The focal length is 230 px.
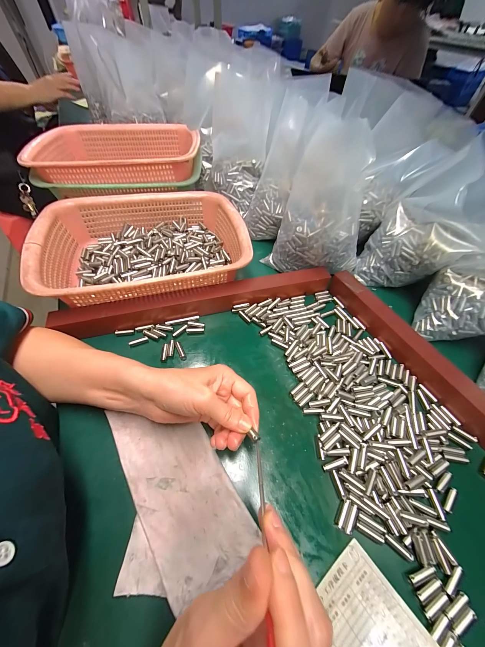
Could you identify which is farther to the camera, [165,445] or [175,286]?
[175,286]

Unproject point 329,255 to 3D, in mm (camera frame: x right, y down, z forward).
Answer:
(135, -105, 363)

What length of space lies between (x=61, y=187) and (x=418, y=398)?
2.059 feet

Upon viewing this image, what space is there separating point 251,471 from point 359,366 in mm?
183

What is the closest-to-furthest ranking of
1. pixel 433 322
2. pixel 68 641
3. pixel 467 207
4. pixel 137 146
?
pixel 68 641 → pixel 467 207 → pixel 433 322 → pixel 137 146

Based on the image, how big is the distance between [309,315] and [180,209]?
30.5 centimetres

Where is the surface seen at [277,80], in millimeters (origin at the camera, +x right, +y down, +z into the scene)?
(62, -427, 413)

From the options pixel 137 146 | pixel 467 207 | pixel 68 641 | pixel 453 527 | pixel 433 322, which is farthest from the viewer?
pixel 137 146

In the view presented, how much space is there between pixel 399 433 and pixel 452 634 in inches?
5.57

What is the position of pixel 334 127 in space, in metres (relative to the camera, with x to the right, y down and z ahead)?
(0.112, -0.238, 0.285)

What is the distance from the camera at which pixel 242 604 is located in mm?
104

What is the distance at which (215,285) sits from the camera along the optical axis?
348 mm

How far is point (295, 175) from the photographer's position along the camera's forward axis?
1.167 ft

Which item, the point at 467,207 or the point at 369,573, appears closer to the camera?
the point at 369,573

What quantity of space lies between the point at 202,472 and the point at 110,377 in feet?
0.43

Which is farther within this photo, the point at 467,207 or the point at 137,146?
the point at 137,146

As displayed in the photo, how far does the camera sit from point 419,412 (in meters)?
0.28

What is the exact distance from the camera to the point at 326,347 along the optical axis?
0.31m

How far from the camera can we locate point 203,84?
20.41 inches

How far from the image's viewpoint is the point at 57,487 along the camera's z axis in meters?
0.16

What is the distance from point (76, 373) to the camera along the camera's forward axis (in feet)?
0.78

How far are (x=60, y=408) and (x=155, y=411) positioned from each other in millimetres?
136

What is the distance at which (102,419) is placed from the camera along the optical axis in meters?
0.27
